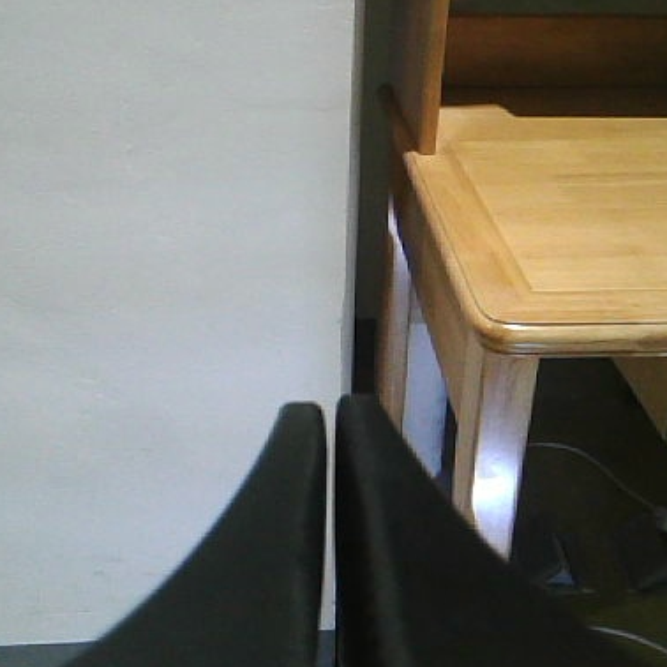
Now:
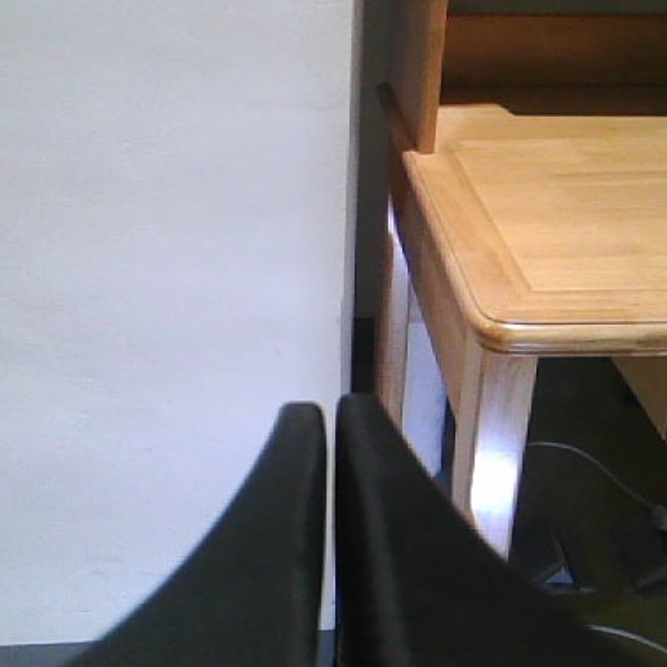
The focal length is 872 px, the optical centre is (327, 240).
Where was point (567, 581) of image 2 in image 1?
[567, 581]
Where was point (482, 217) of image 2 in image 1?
[483, 218]
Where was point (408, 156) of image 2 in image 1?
[409, 156]
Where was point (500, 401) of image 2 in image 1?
[501, 402]
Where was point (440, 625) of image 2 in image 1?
on the gripper
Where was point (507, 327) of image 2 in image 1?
[508, 327]
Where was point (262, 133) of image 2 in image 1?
[263, 134]
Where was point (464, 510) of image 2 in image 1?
[465, 511]
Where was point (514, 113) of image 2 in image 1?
[515, 115]
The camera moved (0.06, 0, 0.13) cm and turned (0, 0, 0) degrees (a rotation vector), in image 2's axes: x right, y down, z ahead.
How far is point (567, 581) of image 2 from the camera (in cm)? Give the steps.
Same point in image 1: (567, 581)
Lens distortion: small
Without the rotation = (567, 581) rotated by (0, 0, 0) degrees = (567, 581)
Disparity in x = 567 - 567 = 0 px, too small to triangulate
Depth: about 130.2 cm
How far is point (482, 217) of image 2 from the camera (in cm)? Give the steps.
Same point in image 1: (483, 218)
Lens distortion: small
Without the rotation = (483, 218) rotated by (0, 0, 0) degrees = (483, 218)
Disparity in x = 483 - 482 = 1 px, too small to triangulate
Depth: about 68.3 cm
